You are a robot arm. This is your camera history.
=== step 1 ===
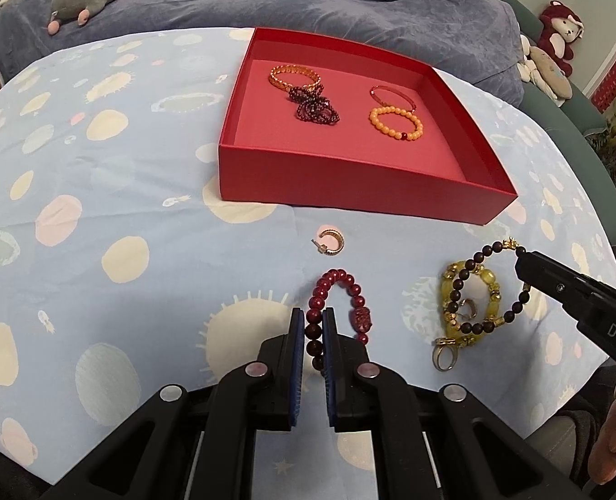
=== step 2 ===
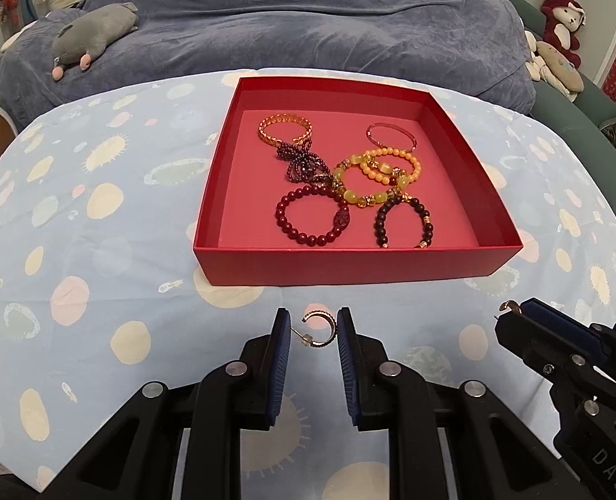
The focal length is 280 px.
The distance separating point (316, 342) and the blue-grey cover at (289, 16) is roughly 1064 mm.
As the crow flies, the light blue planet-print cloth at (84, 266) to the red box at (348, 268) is 221 mm.
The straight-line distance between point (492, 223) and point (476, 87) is 925 mm.
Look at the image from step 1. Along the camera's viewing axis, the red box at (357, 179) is 172 mm out.
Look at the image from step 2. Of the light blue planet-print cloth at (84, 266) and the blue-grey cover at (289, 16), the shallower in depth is the light blue planet-print cloth.
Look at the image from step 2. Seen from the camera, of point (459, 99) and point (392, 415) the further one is point (459, 99).
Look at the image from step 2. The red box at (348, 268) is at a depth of 179 mm.
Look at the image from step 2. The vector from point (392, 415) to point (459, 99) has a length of 550 mm.
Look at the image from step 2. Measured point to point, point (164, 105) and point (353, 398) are 410 mm apart.
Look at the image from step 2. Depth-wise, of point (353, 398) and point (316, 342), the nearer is point (353, 398).
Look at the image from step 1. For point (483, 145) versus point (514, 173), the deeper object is point (514, 173).
